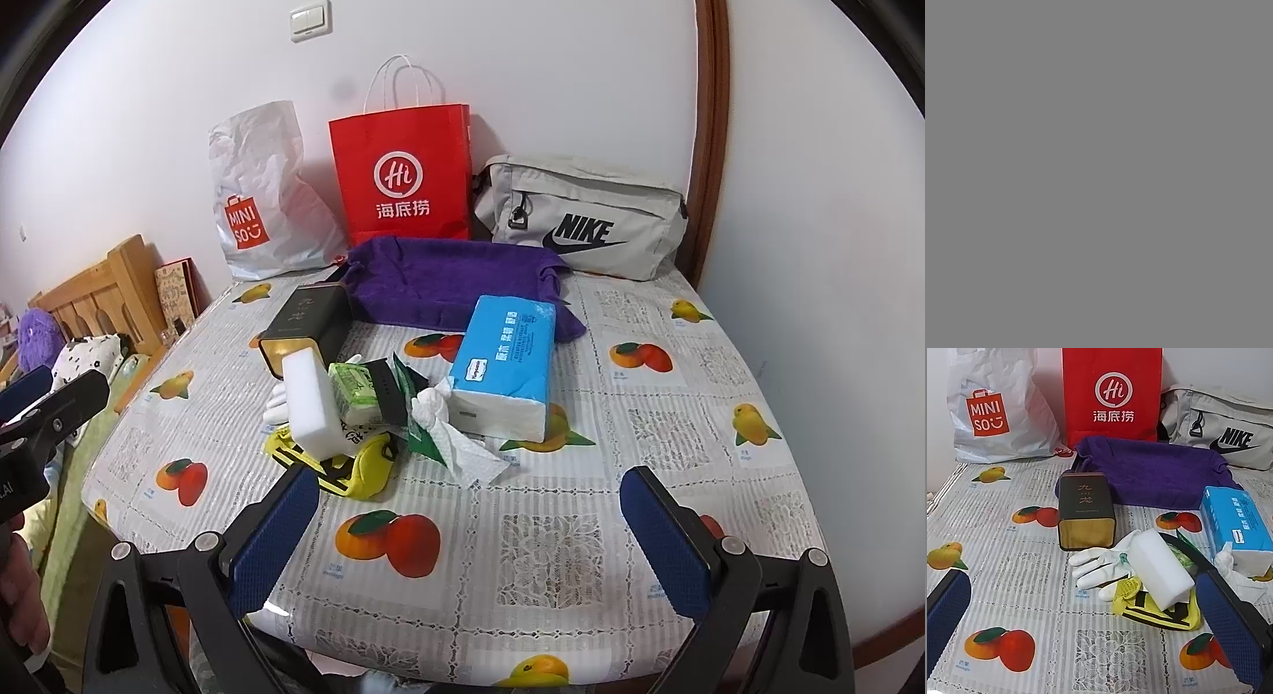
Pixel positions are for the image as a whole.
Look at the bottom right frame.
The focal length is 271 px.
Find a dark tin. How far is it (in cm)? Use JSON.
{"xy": [1086, 513], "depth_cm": 37.0}
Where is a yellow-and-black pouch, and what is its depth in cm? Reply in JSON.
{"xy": [1158, 613], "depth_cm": 27.3}
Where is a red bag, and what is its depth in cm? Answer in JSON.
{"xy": [1112, 392], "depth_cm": 58.6}
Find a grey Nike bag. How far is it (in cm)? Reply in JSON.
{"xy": [1229, 430], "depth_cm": 57.5}
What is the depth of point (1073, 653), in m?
0.261
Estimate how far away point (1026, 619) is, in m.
0.297
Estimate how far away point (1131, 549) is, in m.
0.291
